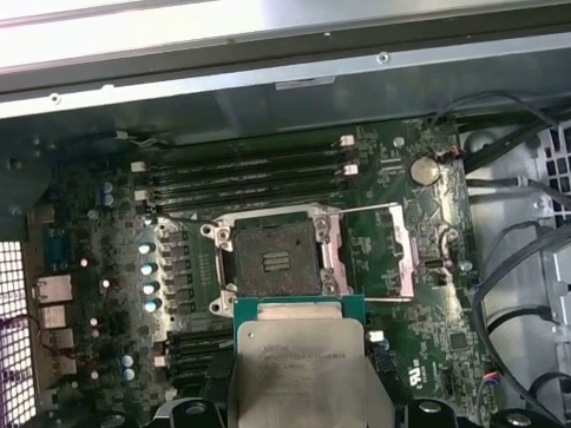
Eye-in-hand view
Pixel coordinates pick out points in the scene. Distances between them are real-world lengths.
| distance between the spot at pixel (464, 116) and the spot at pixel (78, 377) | 34 cm |
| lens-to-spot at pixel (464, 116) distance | 35 cm |
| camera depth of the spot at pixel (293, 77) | 19 cm |
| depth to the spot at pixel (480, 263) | 35 cm |
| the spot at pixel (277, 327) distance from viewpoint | 16 cm |
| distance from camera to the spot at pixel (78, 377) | 33 cm |
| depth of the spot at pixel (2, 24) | 36 cm |
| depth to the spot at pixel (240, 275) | 33 cm |
